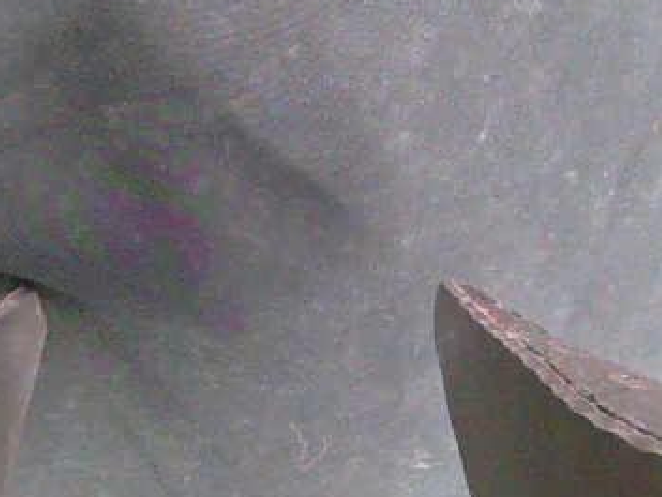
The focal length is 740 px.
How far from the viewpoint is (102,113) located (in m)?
0.14

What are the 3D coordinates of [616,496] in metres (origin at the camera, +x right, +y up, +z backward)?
(0.030, -0.026, -0.081)

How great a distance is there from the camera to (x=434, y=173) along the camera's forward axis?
0.565 feet

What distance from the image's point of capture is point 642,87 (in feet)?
0.61

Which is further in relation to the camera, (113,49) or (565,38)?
(565,38)

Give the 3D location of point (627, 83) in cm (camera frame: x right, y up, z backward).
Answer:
(7.2, 4.0, -18.3)

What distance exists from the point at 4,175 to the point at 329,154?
67 mm

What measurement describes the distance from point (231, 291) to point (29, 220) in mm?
47

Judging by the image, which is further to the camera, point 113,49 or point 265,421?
point 265,421

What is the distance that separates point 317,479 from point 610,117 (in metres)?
0.12

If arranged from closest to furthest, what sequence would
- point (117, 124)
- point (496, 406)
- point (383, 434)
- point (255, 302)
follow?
point (496, 406)
point (117, 124)
point (255, 302)
point (383, 434)

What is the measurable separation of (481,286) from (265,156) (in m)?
0.07

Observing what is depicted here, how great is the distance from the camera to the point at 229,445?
0.18m

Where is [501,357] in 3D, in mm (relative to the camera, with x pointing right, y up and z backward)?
(26, -17, -116)

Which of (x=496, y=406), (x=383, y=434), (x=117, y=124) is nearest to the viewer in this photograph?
(x=496, y=406)

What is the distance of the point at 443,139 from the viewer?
170mm

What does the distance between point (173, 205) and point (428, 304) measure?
70mm

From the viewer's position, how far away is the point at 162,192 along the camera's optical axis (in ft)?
0.49

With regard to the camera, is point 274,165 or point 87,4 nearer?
point 87,4

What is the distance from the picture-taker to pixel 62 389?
157mm

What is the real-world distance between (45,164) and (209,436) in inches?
3.02

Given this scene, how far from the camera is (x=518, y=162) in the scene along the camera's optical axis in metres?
0.18

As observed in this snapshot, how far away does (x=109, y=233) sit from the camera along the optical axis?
0.486 feet
